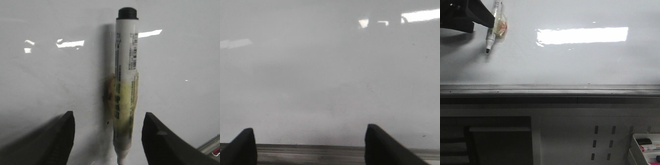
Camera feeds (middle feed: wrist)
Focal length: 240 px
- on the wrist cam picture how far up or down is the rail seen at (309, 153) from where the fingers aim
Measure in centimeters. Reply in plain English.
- Viewed through the wrist-mounted camera, the rail seen at (309, 153) is displaced vertically from the gripper's boresight by 6.9 cm down.
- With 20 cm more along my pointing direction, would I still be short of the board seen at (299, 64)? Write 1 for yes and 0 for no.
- 0
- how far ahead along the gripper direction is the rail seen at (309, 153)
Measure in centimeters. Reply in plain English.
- The rail seen at (309, 153) lies ahead of the gripper tips, along the gripper axis, by 8.3 cm.
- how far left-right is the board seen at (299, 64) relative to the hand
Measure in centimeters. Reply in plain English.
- Centering the tool tip on the board seen at (299, 64) calls for a sideways translation of 0.8 cm to the left.
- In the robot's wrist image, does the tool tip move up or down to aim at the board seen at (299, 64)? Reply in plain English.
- Aiming the end effector at the board seen at (299, 64) requires, in the camera image, a move up.
